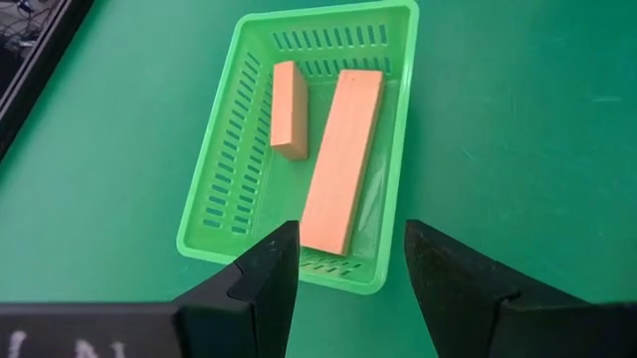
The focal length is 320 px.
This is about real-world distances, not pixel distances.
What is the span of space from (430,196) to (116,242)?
0.25m

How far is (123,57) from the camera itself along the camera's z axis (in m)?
0.32

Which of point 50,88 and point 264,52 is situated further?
point 50,88

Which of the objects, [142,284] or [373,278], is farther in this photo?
[142,284]

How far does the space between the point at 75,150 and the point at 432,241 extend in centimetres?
34.6

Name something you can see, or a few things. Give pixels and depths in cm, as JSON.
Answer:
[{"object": "green basket", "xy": [224, 199], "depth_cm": 19.9}]

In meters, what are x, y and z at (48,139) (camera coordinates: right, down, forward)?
(-0.275, -0.042, 0.320)

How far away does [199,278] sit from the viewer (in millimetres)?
231

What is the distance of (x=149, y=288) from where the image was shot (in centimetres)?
24.2

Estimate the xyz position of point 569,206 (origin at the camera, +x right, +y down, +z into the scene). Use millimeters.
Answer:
(136, 14, 174)

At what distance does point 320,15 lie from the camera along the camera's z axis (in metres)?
0.19

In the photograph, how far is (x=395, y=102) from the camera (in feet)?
0.71

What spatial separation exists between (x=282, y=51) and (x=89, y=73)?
0.779 feet

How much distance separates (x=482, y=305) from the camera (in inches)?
2.44

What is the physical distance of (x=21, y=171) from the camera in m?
0.32

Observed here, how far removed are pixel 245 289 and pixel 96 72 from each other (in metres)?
0.36

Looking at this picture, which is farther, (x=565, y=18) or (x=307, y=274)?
(x=565, y=18)

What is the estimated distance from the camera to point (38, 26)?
0.36 meters
